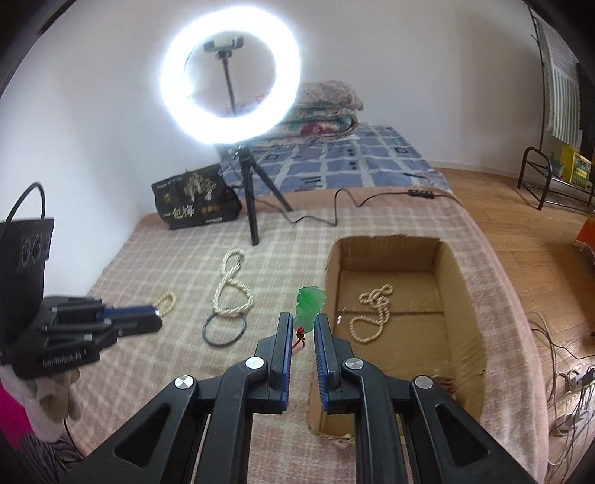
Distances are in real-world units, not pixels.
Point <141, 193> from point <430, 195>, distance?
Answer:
Close to 91.3 cm.
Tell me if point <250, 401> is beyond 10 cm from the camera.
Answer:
nope
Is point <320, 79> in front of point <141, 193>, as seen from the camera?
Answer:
nope
